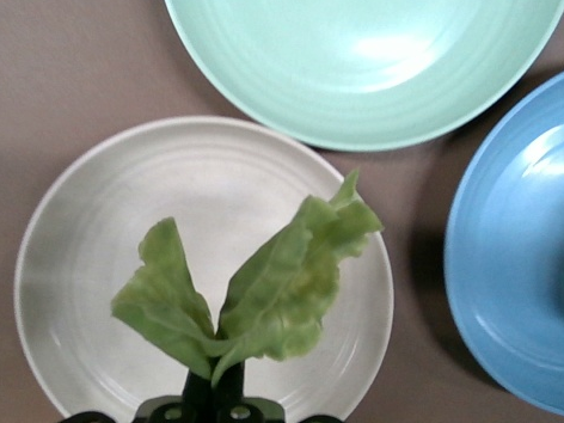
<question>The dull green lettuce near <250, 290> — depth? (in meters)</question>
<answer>I'd estimate 0.143 meters.</answer>
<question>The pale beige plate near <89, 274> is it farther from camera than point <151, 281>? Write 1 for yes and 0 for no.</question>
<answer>1</answer>
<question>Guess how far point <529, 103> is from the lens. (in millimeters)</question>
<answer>Approximately 228 millimeters.</answer>
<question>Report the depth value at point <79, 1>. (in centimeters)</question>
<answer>22.9 centimeters, roughly.</answer>
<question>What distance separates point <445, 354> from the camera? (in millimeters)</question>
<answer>I'd say 275 millimeters.</answer>
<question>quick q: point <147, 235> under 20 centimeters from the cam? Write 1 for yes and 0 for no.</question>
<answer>1</answer>
